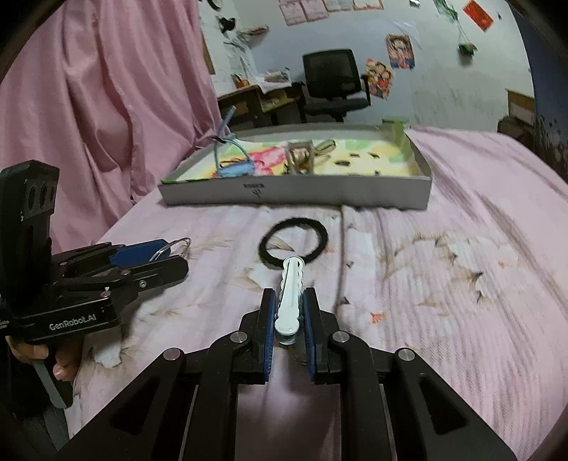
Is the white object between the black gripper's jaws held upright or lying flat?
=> Held upright
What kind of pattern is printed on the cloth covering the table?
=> Floral, with leafy sprigs
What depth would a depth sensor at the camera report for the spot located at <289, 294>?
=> 11.4 cm
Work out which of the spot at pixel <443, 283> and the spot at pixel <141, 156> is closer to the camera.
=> The spot at pixel <443, 283>
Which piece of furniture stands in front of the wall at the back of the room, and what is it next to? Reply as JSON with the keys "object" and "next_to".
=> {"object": "black office chair", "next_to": "desk"}
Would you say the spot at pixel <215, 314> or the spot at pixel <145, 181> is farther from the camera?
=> The spot at pixel <145, 181>
